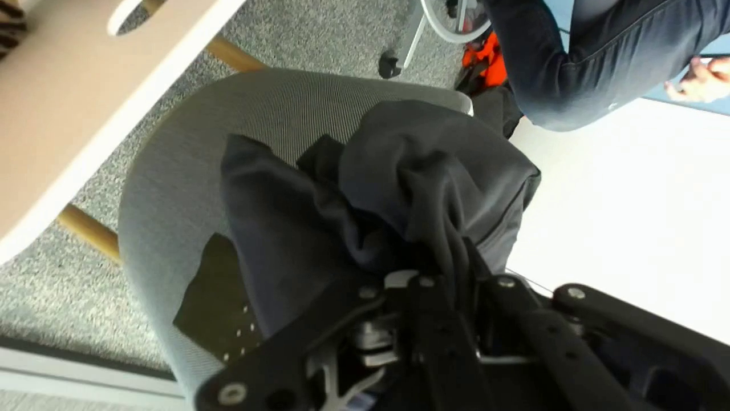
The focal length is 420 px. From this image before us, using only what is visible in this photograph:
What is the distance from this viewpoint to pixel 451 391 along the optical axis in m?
0.075

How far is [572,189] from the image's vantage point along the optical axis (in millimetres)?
1490

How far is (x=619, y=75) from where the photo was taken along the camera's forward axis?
754 millimetres

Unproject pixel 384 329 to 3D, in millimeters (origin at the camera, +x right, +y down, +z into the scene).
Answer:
(5, 35, 119)

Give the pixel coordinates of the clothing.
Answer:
(422, 165)

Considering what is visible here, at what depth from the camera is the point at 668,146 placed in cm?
138.4

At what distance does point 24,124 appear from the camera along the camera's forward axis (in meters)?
0.155

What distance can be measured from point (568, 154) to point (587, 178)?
112 mm

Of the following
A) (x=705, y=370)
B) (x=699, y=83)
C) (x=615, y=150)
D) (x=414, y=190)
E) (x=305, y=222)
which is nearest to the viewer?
(x=705, y=370)

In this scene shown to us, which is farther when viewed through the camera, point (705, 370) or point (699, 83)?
point (699, 83)

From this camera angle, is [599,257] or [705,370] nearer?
[705,370]

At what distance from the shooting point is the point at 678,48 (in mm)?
760

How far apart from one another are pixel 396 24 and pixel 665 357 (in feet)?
4.500

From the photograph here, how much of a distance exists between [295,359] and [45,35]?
0.652ft

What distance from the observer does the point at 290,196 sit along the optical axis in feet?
0.568

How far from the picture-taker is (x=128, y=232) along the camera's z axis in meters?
0.517

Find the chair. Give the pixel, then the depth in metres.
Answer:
(171, 189), 0.466 metres

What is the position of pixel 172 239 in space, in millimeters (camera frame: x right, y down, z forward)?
(-206, 33, 444)

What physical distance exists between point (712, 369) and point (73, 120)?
192 mm
